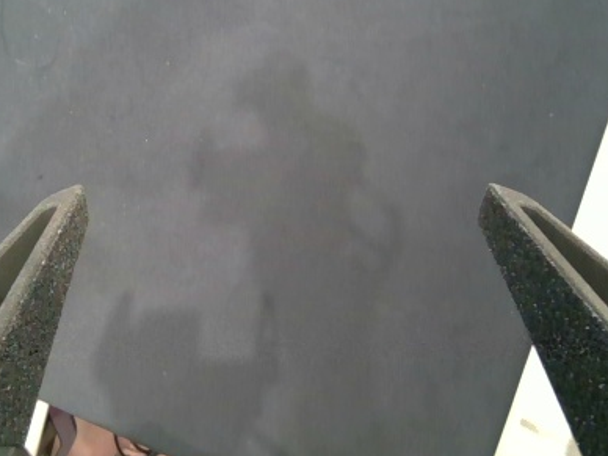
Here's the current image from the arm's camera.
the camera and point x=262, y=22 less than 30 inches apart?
Yes.
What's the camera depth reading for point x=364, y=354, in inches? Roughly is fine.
16 inches.
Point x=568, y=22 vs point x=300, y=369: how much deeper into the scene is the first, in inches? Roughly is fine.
Around 4 inches deeper.
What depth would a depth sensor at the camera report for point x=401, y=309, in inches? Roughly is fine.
The camera is 16 inches from point x=401, y=309.
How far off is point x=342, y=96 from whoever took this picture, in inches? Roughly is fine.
Roughly 17 inches.
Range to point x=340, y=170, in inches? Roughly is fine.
Somewhere near 16 inches.
